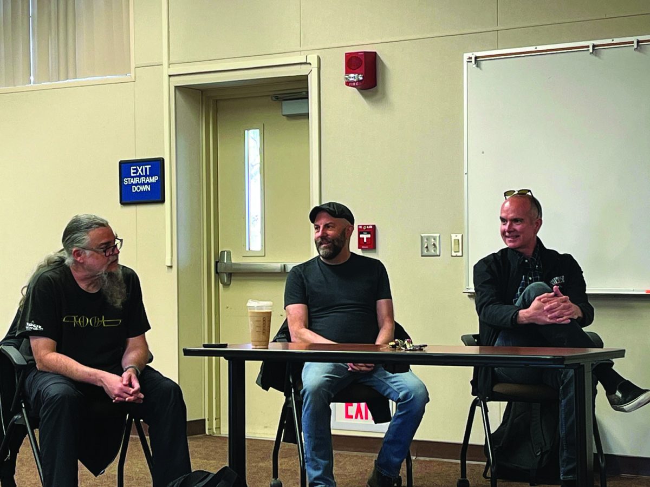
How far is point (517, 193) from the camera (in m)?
3.99
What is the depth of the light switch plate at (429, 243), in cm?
455.1
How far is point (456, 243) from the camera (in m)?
4.48
